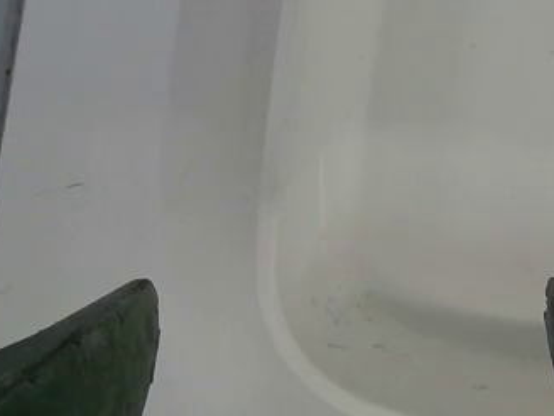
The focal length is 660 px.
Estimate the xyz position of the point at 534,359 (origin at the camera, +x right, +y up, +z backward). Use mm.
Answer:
(122, -72, -299)

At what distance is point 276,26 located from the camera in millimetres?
352

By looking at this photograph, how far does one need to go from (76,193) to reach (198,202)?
7.0 cm

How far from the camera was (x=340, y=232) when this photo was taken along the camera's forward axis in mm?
331

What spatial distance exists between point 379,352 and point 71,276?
173mm

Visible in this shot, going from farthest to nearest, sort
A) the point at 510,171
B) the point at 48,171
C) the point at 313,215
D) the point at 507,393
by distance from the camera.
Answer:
1. the point at 48,171
2. the point at 313,215
3. the point at 510,171
4. the point at 507,393

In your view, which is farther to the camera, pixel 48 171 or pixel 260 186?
pixel 48 171

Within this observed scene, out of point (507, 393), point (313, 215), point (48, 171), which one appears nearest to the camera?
point (507, 393)

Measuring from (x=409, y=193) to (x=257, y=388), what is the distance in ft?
0.41

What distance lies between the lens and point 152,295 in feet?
0.50

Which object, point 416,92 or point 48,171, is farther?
point 48,171

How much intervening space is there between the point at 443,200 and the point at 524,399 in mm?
101

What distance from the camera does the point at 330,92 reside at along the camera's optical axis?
0.34 metres

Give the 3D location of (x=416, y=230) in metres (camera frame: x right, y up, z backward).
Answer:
(0.069, -0.011, -0.322)

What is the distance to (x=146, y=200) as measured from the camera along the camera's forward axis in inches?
14.24

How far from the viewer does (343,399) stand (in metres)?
0.25

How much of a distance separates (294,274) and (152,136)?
108mm

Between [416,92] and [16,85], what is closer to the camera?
[416,92]

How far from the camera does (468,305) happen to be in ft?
1.02

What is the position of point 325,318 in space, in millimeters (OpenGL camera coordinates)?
(24, -55, -327)

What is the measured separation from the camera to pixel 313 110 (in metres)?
0.34

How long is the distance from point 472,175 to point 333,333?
4.07 inches

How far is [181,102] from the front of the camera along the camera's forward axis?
1.186 feet
